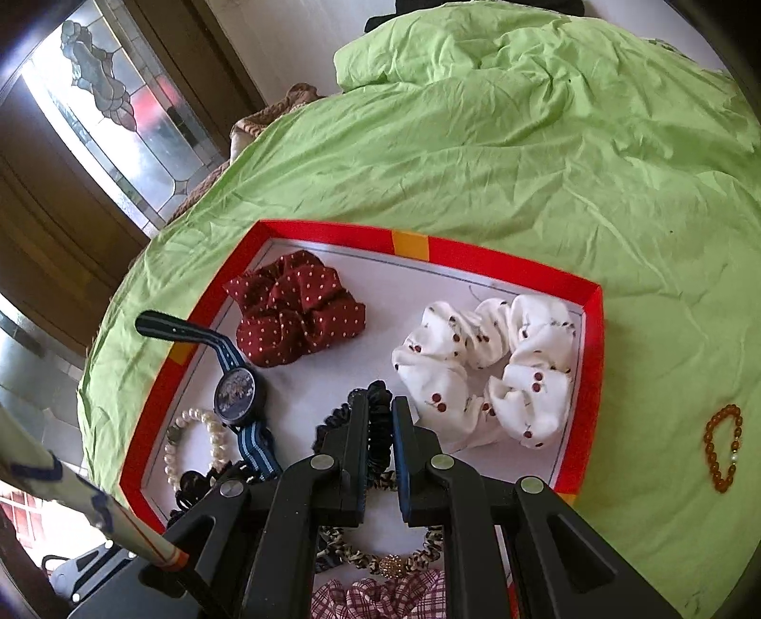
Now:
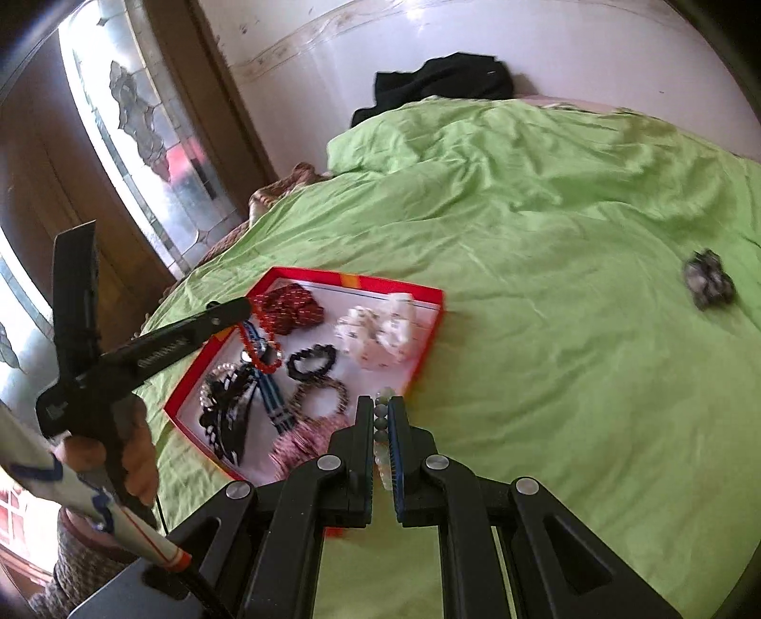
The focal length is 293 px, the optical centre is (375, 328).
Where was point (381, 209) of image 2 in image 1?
[432, 126]
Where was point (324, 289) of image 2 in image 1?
[357, 258]
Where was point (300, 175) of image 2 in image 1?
[297, 97]
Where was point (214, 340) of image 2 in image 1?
[170, 363]
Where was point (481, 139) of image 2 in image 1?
[571, 52]
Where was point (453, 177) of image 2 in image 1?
[535, 95]
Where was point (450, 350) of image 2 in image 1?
[607, 401]
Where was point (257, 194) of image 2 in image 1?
[241, 124]
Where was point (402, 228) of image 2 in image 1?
[471, 156]
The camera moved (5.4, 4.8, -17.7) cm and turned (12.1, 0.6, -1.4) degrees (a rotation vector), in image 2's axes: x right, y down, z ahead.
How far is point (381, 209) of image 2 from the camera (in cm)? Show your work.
In image 1: (432, 126)
Lens distortion: too large to triangulate
Estimated depth: about 47.7 cm
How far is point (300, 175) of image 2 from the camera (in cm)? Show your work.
In image 1: (297, 97)
Lens distortion: too large to triangulate
Estimated depth: about 73.6 cm
